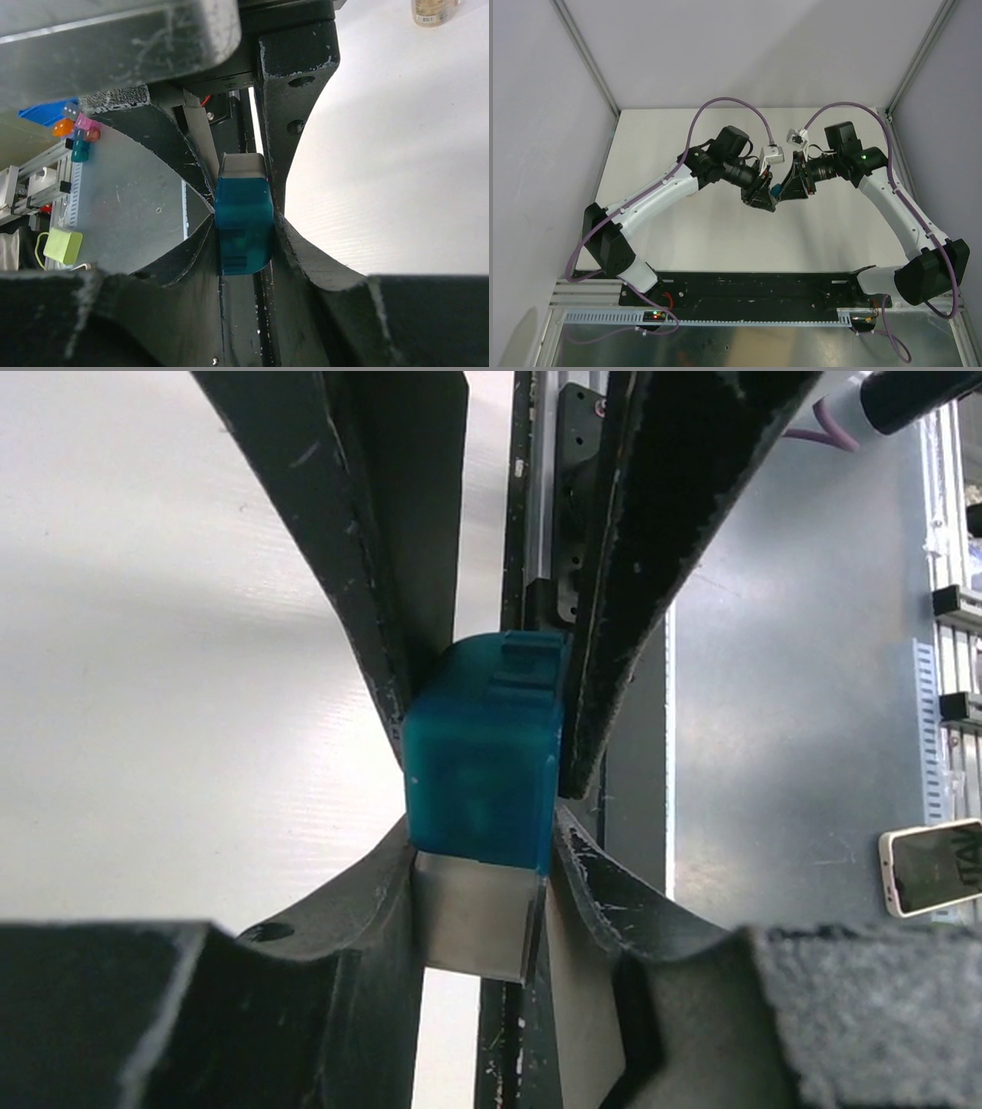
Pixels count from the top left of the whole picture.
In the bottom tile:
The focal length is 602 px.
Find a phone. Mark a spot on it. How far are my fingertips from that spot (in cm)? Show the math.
Where the fingertips would meet: pixel (488, 816), depth ~ 14.9 cm
Phone: pixel (937, 866), depth ~ 59.0 cm
Forward = object depth - fingertip depth = 59.0 - 14.9 = 44.1 cm
Right of the fingertips ~ 43.9 cm
Down from the fingertips ~ 10.3 cm
Distance = sqrt(forward**2 + right**2 + down**2) = sqrt(44.1**2 + 43.9**2 + 10.3**2) = 63.1 cm
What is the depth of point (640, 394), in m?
0.058
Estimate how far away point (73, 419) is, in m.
0.327
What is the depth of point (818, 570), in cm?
58.8
